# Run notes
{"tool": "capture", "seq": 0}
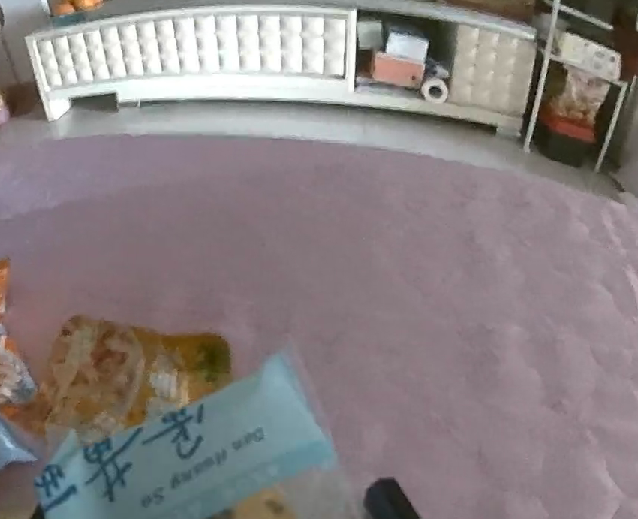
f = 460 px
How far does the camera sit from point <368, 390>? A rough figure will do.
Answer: approximately 21 centimetres
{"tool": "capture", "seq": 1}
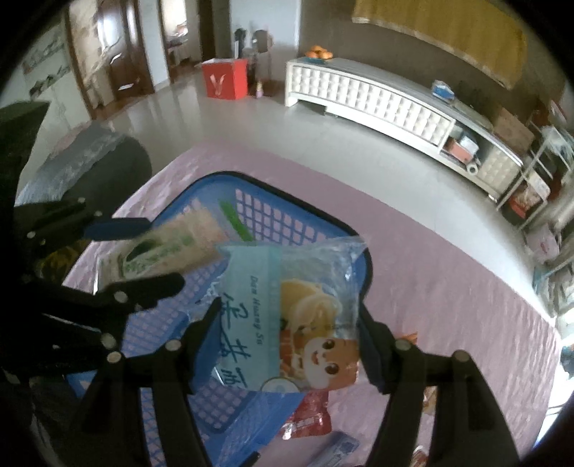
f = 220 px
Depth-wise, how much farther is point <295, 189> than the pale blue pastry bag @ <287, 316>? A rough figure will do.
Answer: approximately 26 centimetres
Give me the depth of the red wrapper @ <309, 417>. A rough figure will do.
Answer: approximately 18 centimetres
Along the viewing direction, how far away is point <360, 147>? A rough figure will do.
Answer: approximately 115 centimetres
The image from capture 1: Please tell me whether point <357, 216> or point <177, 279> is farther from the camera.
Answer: point <357, 216>
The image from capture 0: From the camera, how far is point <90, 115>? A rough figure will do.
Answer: approximately 148 centimetres
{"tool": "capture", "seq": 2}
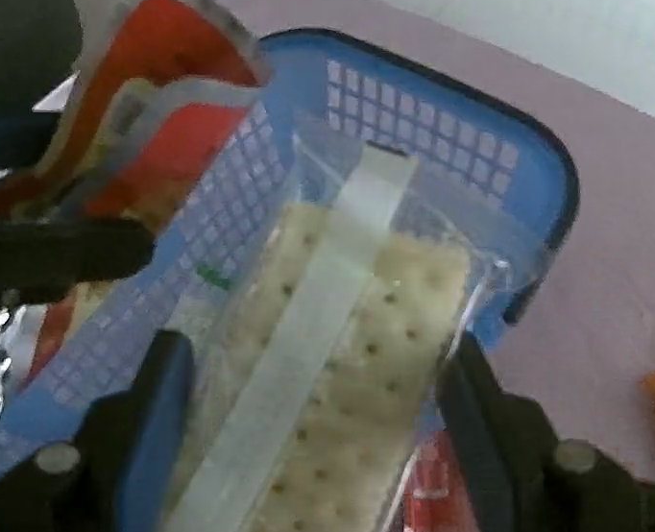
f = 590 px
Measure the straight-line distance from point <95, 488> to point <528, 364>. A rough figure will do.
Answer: approximately 27 centimetres
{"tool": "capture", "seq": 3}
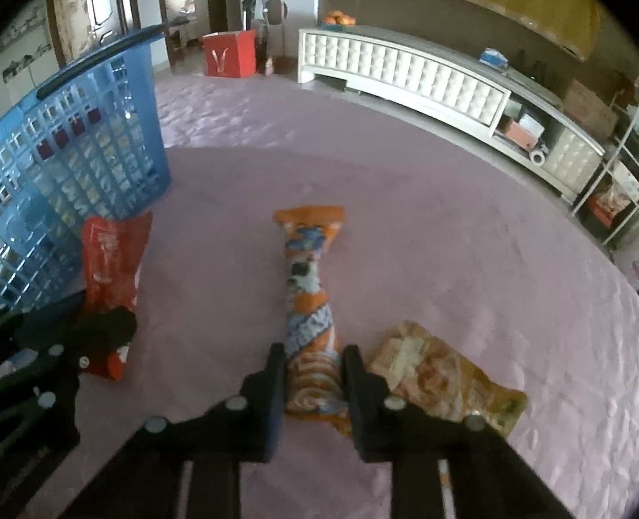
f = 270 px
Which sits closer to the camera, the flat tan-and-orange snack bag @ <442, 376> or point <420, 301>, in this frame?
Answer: the flat tan-and-orange snack bag @ <442, 376>
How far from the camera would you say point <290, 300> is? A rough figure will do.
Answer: approximately 13 centimetres
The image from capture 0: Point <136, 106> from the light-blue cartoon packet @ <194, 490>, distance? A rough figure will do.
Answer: approximately 167 centimetres
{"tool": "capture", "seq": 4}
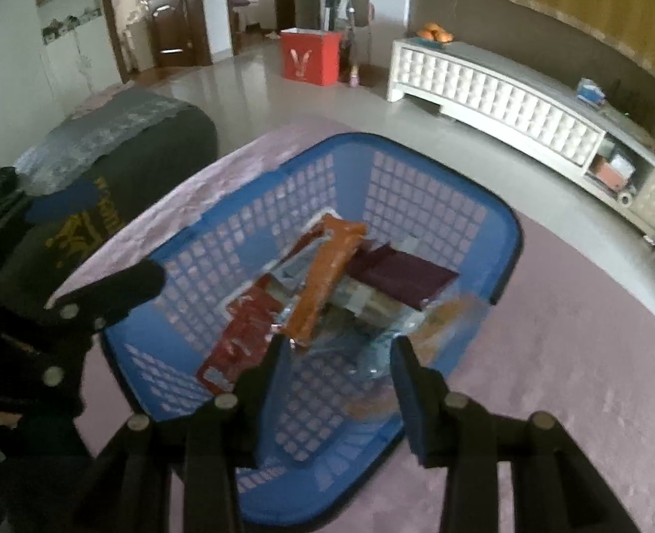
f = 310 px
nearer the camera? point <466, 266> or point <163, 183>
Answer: point <466, 266>
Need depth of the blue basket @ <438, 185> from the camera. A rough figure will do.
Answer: approximately 22 centimetres
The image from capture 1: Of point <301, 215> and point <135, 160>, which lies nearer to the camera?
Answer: point <301, 215>
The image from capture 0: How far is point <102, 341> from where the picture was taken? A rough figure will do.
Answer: approximately 19 centimetres
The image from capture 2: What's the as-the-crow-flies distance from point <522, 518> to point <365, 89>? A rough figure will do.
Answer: approximately 23 centimetres
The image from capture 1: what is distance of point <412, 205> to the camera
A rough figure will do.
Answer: approximately 96 centimetres
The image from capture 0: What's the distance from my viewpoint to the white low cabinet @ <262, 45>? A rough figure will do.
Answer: approximately 135 centimetres
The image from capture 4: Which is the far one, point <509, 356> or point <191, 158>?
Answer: point <191, 158>
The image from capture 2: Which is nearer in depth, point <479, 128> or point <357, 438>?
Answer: point <357, 438>
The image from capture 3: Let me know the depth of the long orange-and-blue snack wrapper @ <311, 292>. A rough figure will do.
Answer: approximately 13 centimetres
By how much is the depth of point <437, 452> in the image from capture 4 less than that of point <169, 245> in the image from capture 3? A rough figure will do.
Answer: 10 centimetres
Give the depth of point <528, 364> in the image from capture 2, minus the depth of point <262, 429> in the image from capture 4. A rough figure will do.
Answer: 23 centimetres
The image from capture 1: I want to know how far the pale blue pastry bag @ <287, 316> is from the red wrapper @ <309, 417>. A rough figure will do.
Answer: approximately 18 centimetres
